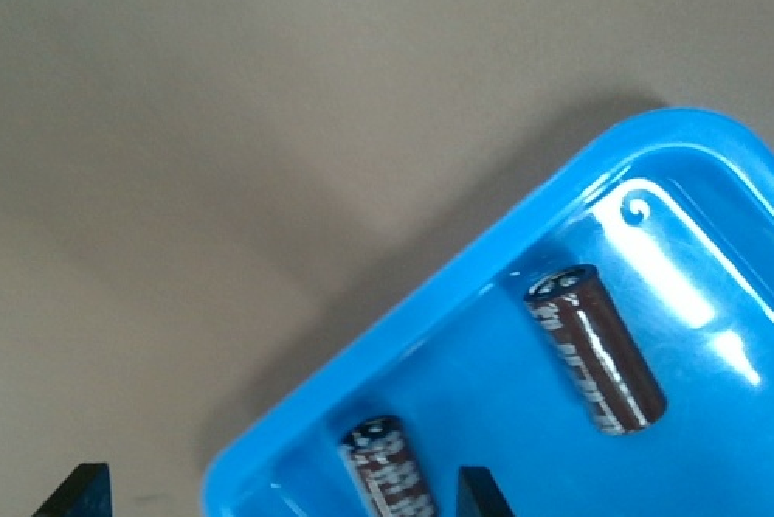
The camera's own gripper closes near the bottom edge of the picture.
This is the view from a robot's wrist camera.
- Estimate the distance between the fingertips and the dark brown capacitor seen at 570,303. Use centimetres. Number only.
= 12.6
